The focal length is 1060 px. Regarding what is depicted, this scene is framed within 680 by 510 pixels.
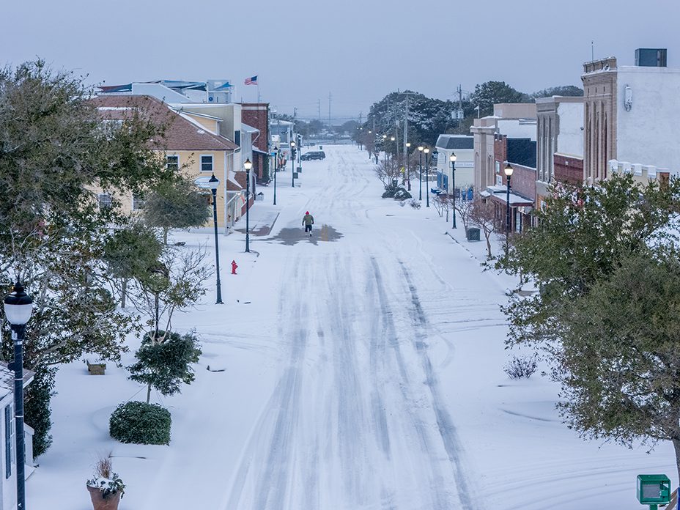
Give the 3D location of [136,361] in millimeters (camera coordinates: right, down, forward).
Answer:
(-5477, 2872, 28484)

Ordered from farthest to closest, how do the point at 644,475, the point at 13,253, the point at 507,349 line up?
the point at 507,349 > the point at 13,253 > the point at 644,475

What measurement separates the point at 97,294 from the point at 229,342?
33.4 ft

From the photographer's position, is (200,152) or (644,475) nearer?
(644,475)

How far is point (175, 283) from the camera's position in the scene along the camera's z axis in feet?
97.1

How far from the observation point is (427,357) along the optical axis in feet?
98.2

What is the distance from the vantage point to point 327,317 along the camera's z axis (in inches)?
1395

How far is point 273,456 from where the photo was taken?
21.3 m

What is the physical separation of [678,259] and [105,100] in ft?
142

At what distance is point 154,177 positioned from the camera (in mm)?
27121

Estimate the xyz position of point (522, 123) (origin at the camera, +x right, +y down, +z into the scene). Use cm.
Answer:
(1171, -843, 6762)

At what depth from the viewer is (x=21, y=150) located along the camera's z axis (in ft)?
76.6

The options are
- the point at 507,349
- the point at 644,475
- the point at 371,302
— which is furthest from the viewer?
the point at 371,302

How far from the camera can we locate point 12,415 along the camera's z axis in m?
18.3

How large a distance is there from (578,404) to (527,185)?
1611 inches

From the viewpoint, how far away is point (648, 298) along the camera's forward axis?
17207 mm

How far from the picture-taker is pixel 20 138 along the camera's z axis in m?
23.4

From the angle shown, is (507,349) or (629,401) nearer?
(629,401)

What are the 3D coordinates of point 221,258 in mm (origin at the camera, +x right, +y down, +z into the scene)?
(-5412, 151, 48343)

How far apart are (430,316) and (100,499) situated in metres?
19.7

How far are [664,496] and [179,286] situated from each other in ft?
43.8

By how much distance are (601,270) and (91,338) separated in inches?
422

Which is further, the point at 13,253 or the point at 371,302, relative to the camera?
the point at 371,302
